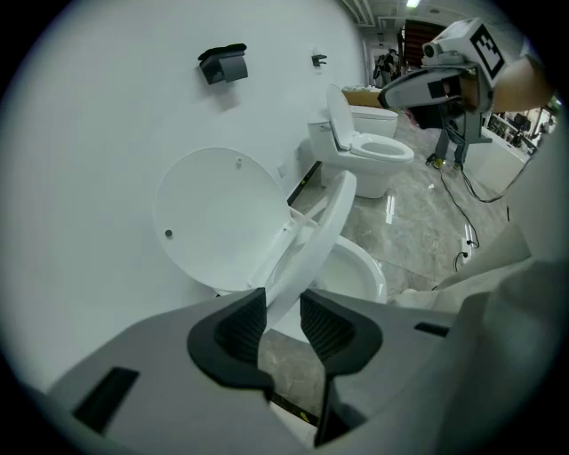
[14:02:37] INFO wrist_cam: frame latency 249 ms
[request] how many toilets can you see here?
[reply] there are two toilets.
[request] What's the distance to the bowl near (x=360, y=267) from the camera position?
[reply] Roughly 16.4 in
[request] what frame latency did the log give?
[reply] 249 ms
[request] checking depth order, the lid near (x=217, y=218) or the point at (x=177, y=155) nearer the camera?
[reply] The lid near (x=217, y=218)
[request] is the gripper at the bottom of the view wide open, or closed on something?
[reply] it's closed on the edge of a toilet seat.
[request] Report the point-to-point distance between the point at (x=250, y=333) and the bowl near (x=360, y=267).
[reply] Roughly 17.9 in
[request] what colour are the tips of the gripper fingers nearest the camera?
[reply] they're black.
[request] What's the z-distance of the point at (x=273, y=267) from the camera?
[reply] Roughly 17.6 in
